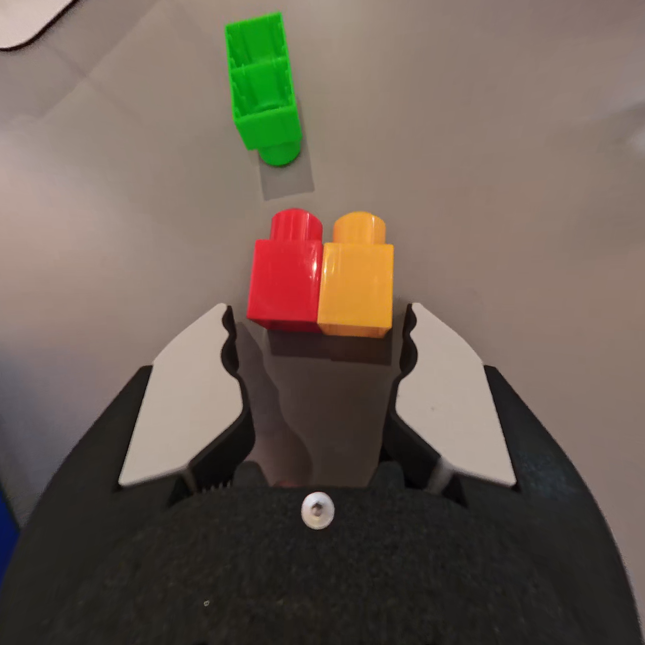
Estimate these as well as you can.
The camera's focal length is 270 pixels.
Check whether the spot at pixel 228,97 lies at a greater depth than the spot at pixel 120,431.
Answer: Yes.
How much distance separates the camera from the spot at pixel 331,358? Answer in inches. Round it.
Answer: Approx. 6 in.
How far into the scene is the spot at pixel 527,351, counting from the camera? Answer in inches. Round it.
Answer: Approx. 5 in.
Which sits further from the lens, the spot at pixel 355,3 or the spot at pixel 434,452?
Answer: The spot at pixel 355,3.
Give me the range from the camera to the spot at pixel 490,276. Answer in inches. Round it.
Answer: Approx. 6 in.
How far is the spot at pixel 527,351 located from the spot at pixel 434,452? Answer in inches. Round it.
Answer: Approx. 4 in.
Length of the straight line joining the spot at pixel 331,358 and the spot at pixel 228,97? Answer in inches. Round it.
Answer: Approx. 7 in.
